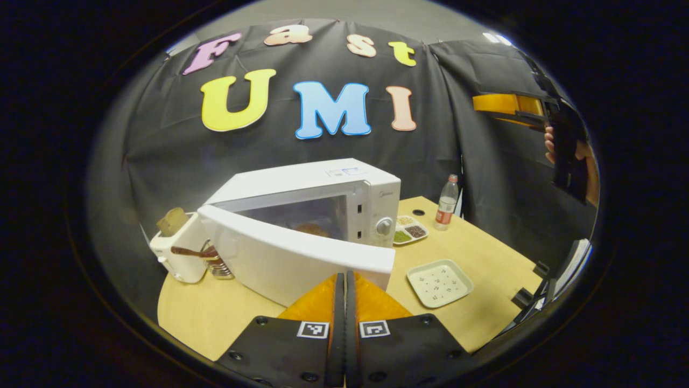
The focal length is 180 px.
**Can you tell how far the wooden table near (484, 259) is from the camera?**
About 15.2 inches.

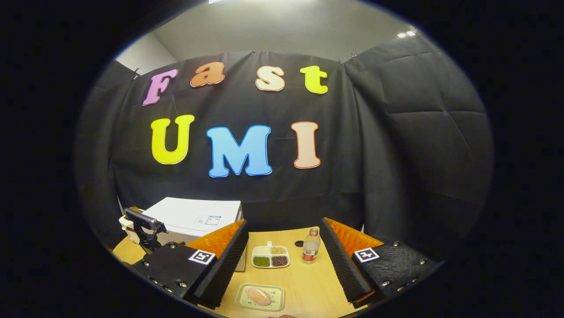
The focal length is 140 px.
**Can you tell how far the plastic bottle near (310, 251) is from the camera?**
About 15.2 inches.

